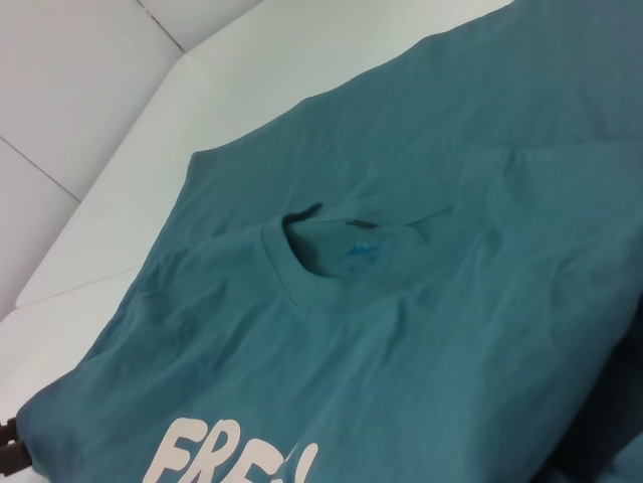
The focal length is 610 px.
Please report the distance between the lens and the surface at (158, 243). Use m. 0.658
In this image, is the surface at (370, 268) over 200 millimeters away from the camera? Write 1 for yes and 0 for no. 1
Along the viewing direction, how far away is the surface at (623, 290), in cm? 26.2
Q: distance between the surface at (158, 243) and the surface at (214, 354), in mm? 248
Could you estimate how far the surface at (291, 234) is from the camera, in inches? 19.1
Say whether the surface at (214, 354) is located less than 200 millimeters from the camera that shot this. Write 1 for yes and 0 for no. 0
